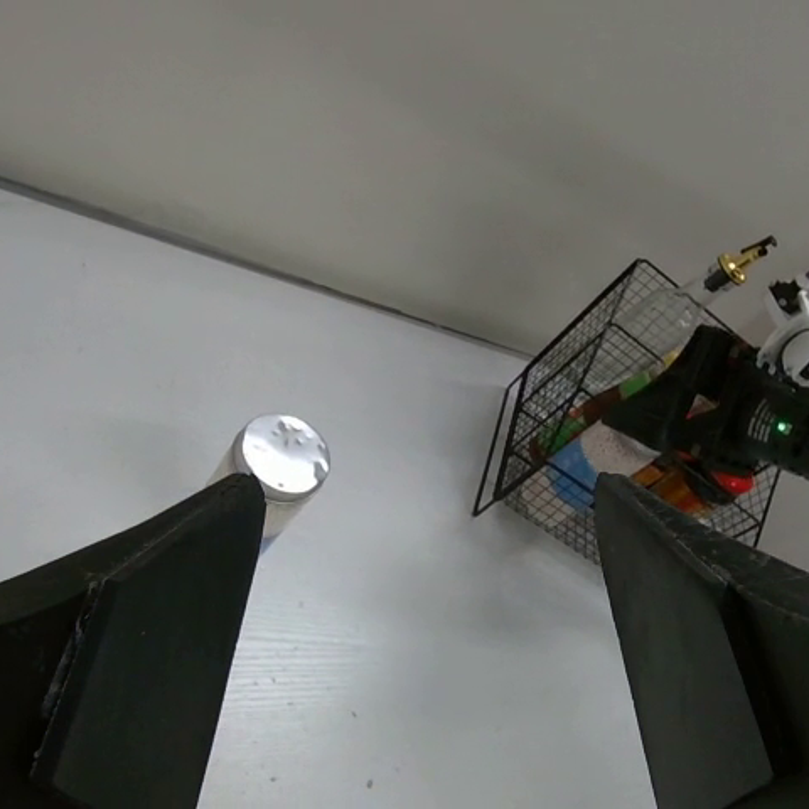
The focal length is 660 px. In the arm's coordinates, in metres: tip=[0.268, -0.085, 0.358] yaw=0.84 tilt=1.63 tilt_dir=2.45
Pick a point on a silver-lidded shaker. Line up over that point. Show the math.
Silver-lidded shaker: at (282, 450)
Going straight down, the gripper lands at: (104, 802)
Offset right in the picture: about 0.017 m
Offset up in the picture: about 0.156 m
Picture right, in the arm's axes = (cos(yaw), sin(yaw)) = (cos(0.84), sin(0.84)) = (0.667, 0.745)
Picture up, in the arm's axes = (-sin(yaw), cos(yaw)) = (-0.745, 0.667)
Move = offset right * picture right + offset up * picture up = 0.017 * (0.667, 0.745) + 0.156 * (-0.745, 0.667) = (-0.105, 0.117) m
Goal = tip + move = (0.268, -0.085) + (-0.105, 0.117) = (0.163, 0.032) m
Length of the move = sqrt((-0.105)^2 + 0.117^2) = 0.157 m
Lined up before the move (within 0.02 m)? 0.157 >= 0.02, so no
